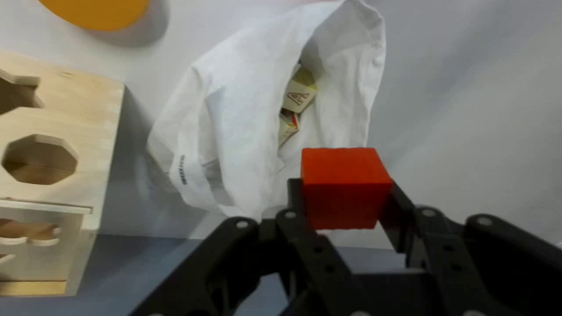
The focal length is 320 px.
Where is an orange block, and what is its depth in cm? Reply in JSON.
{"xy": [344, 174], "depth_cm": 15.1}
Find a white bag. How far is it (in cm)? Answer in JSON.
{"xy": [217, 122], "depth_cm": 21.0}
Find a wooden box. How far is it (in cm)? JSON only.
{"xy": [59, 101], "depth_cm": 23.9}
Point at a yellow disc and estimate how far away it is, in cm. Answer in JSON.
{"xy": [96, 14], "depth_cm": 21.4}
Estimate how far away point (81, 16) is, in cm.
21.2
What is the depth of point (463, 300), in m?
0.07
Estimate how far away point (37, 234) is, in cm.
22.4
